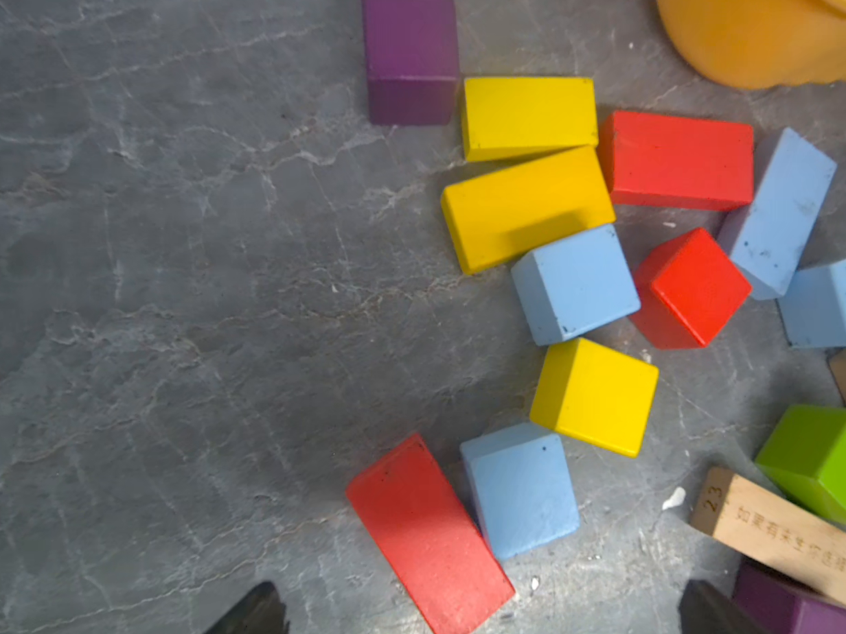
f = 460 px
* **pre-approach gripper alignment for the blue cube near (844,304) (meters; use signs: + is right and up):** [0.135, 0.018]
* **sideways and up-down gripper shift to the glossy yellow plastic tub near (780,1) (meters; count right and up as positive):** [0.093, 0.109]
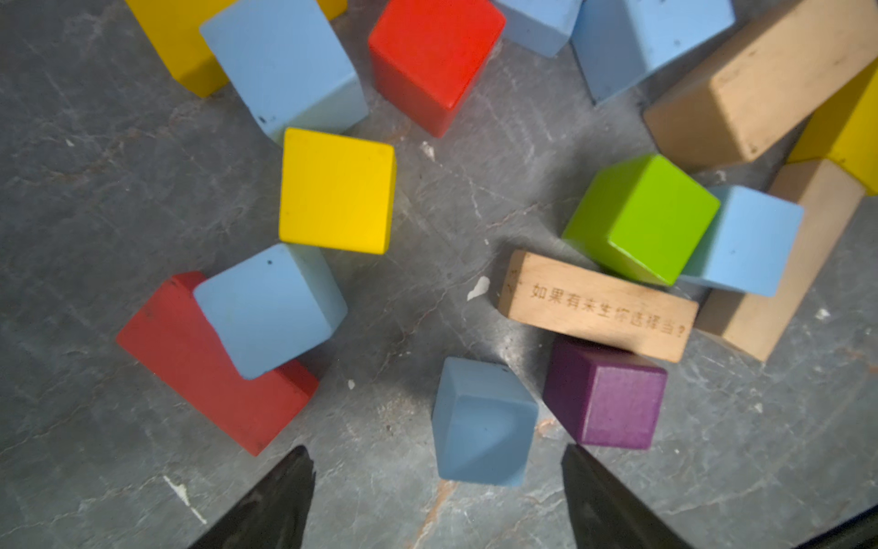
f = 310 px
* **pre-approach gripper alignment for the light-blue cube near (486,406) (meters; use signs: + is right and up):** [0.016, 0.007]
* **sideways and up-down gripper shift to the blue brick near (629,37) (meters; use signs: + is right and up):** [0.059, 0.107]
